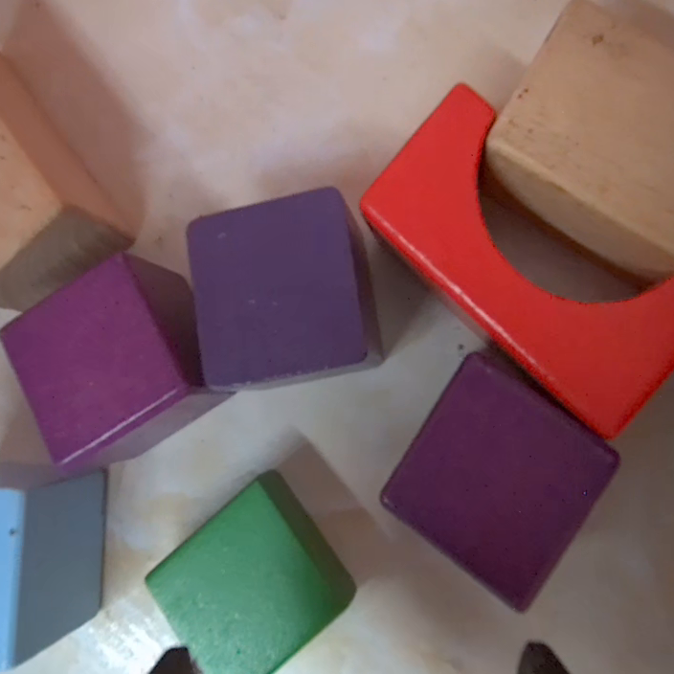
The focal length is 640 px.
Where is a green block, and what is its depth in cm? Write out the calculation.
Position in the image: (251, 586)
Edges: (197, 531), (301, 648)
Size in pixels = sqrt((301 - 197)^2 + (648 - 531)^2) = 157 px
Actual size: about 2.9 cm
Depth = focal length * actual size / size in pixels = 640 * 2.9 / 157 = 11.8 cm
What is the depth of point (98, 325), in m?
0.120
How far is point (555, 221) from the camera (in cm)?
12.7
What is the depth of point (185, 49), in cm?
15.4
